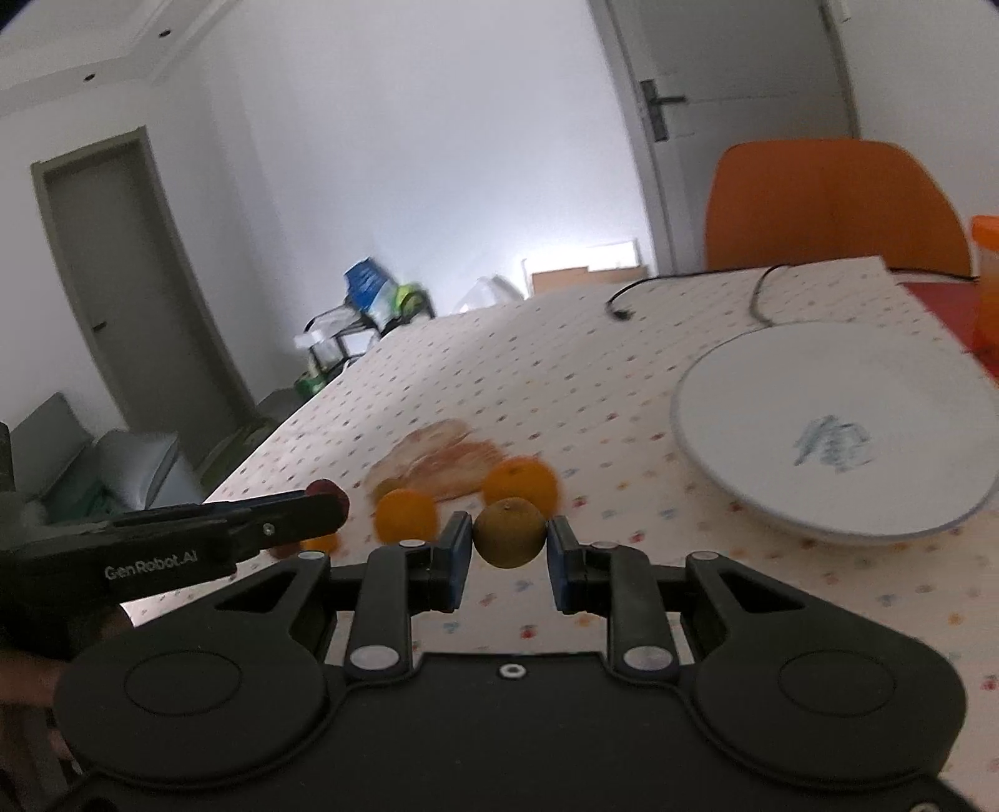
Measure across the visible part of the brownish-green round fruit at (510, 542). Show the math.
Physical size ≈ 2.0 cm
Edge pixels: (510, 498), (510, 568)
Apparent size = 568 - 498 = 70 px
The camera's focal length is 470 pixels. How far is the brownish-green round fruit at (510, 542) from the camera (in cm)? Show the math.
Distance = focal length * physical size / apparent size = 470 * 2.0 / 70 = 13.4 cm
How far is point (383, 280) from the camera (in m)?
1.975
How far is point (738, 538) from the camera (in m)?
0.207
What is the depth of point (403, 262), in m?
1.995
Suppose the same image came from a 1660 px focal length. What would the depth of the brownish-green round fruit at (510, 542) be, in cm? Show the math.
Distance = focal length * physical size / apparent size = 1660 * 2.0 / 70 = 47.4 cm
